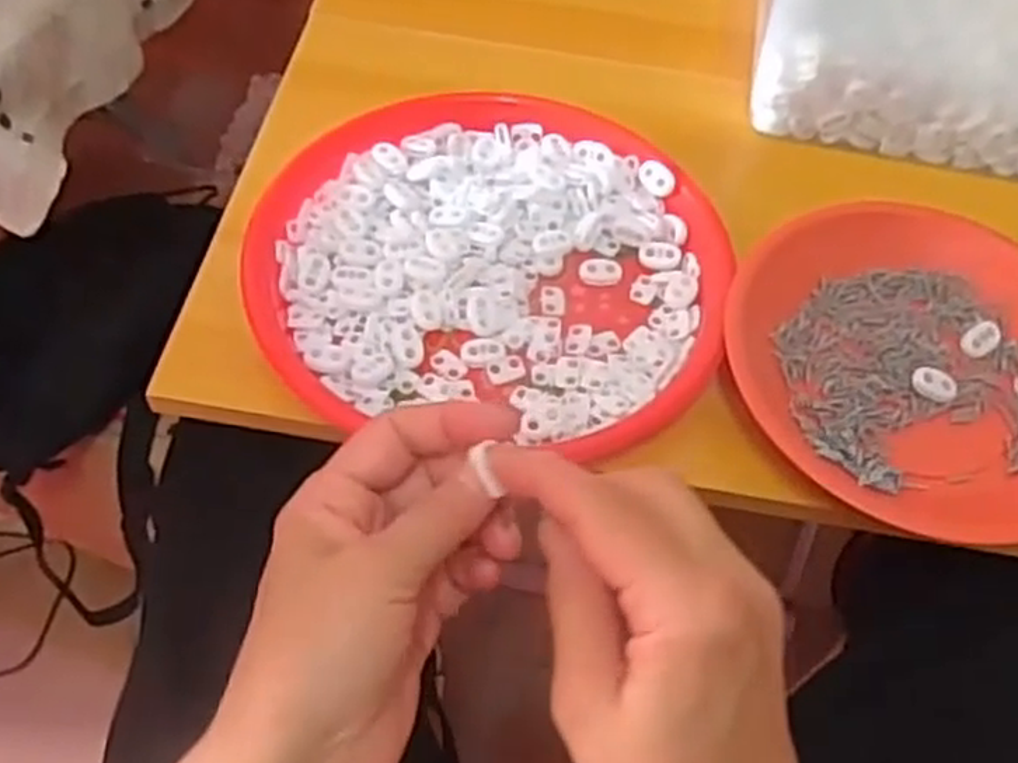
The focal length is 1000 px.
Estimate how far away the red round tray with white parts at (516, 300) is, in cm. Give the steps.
Opposite edges: (240, 275), (733, 275)
Physical span ≈ 25.3 cm
Span in the image = 733 − 240 = 493 px
Distance = focal length × physical span / span in the image = 1000 × 25.3 / 493 = 51.3 cm
